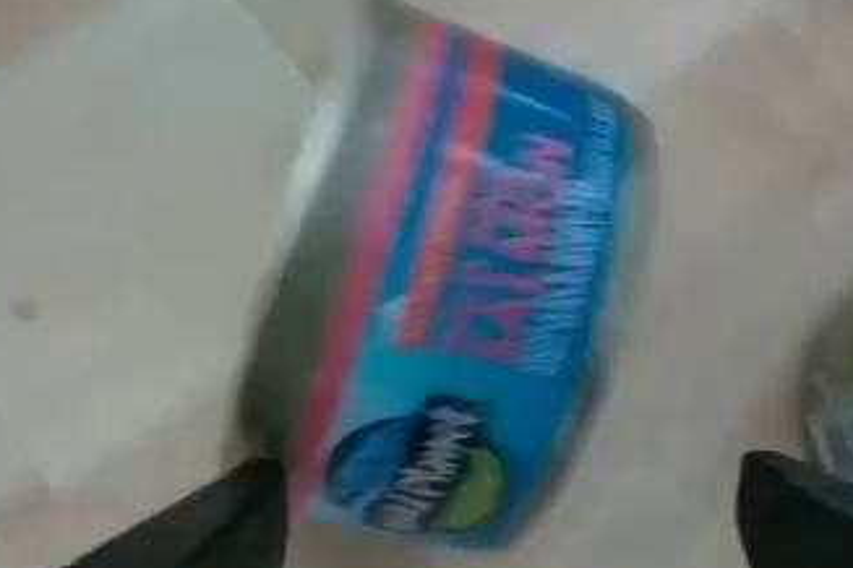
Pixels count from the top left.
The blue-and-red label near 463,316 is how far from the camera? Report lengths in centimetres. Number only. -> 10.6
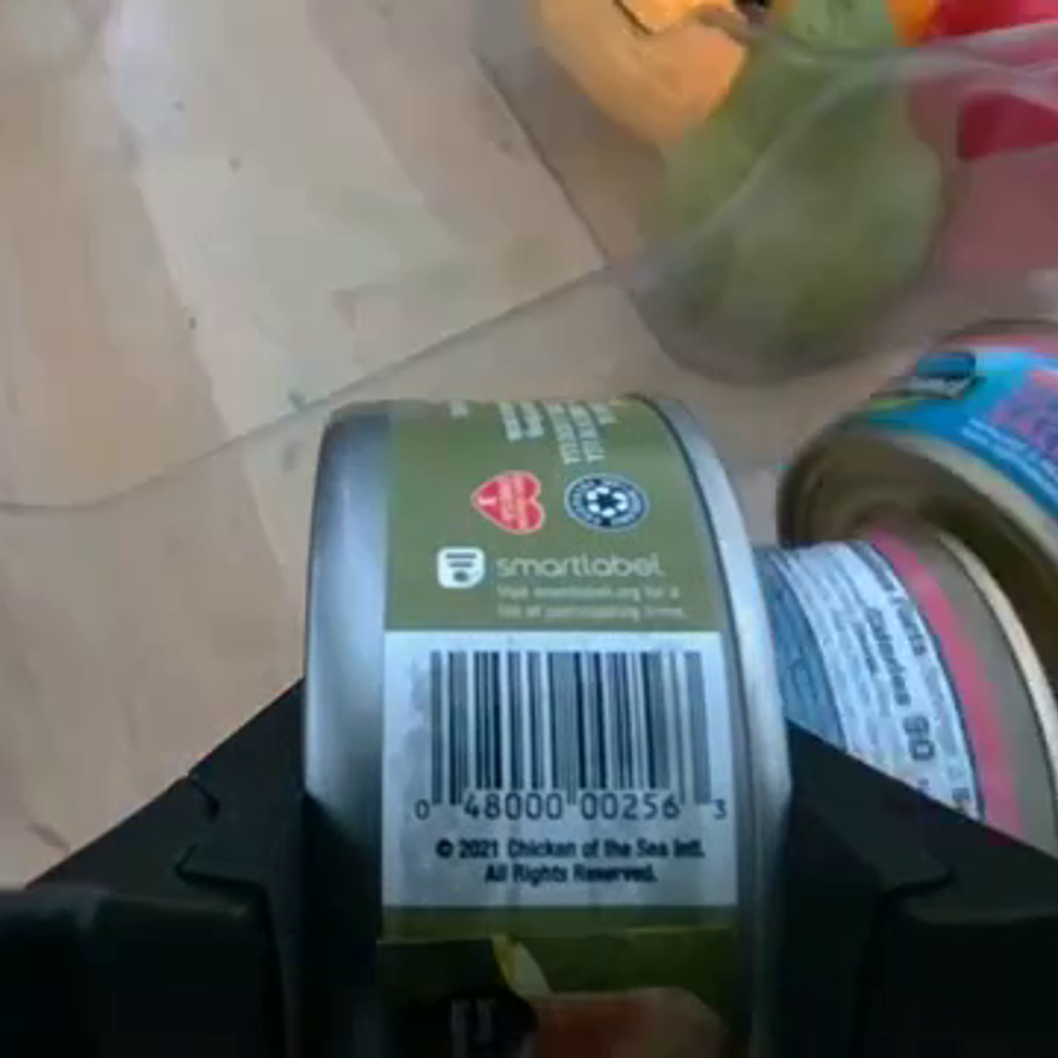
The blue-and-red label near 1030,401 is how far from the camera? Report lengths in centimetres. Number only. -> 15.2
